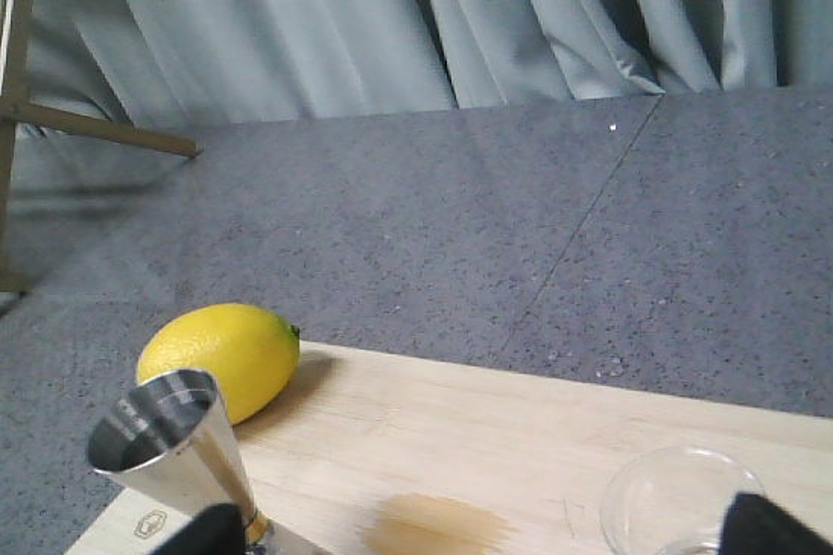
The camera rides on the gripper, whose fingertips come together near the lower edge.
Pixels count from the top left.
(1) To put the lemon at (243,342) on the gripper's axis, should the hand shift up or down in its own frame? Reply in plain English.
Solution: To aim directly at the lemon at (243,342), the end effector must shift, in its own frame, down.
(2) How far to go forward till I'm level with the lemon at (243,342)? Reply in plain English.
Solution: The forward distance from the fingertips along the gripper's axis to the lemon at (243,342) is 10.5 in.
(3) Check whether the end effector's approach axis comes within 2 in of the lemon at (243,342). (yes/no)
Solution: no
